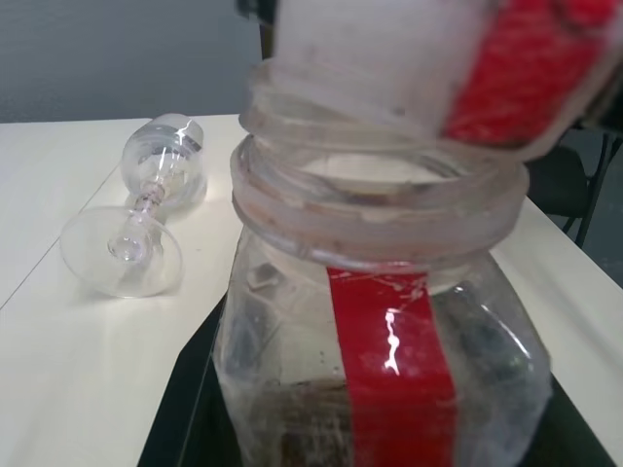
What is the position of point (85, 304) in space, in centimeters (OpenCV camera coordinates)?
(-14.1, 4.4, 23.7)

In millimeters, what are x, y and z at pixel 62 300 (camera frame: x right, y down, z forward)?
(-157, 42, 240)

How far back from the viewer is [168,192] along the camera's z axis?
323mm

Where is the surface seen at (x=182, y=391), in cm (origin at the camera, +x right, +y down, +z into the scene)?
(-2.1, 2.6, 6.3)

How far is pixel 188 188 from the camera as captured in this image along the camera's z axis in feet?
1.07

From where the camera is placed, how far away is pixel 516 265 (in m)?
0.24

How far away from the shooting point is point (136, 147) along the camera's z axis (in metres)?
0.35

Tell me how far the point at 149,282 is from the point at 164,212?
77 mm

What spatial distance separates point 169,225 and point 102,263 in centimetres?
5.4

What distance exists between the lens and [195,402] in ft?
0.20

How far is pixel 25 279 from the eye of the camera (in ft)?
0.83

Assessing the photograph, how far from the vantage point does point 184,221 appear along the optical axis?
11.54 inches

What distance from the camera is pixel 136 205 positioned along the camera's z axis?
0.30m

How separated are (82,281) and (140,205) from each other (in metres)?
0.07

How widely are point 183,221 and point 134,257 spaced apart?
47mm

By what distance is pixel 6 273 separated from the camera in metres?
0.26
